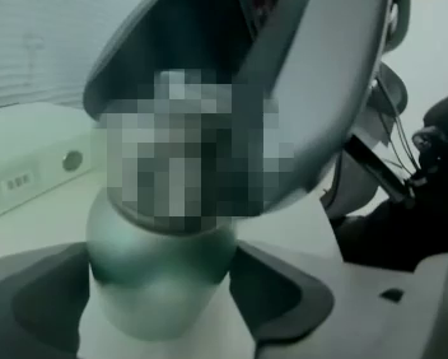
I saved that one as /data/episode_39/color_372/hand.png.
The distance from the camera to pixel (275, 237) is 211 mm.
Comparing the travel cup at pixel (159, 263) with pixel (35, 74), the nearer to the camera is the travel cup at pixel (159, 263).
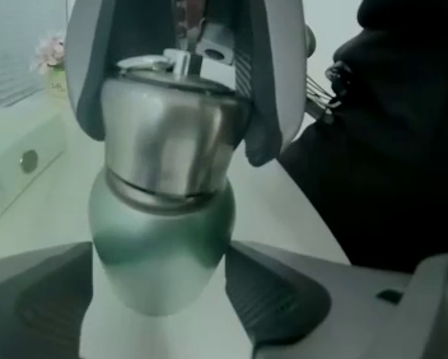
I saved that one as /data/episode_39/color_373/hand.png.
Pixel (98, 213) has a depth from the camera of 61 mm.
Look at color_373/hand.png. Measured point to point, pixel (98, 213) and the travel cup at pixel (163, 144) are 40 mm apart.
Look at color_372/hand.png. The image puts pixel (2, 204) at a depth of 100 mm.
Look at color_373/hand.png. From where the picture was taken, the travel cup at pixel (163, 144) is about 48 mm away.
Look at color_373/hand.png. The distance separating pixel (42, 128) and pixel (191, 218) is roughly 219 mm.
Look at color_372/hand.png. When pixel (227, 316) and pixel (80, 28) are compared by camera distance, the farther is pixel (80, 28).
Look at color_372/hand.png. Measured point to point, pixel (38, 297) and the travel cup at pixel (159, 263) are 32 mm apart.
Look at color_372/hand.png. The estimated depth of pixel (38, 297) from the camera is 28 mm.
